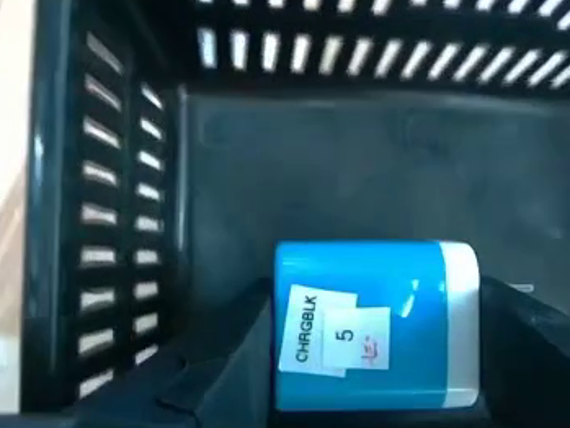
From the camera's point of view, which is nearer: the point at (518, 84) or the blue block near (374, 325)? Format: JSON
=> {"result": "blue block near (374, 325)"}
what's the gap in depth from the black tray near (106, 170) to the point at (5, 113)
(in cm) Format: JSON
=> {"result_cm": 5.0}
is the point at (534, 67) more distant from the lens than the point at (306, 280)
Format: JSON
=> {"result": true}
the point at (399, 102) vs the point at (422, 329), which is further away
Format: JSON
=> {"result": "point at (399, 102)"}
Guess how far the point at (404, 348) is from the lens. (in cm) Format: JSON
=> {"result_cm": 9.3}
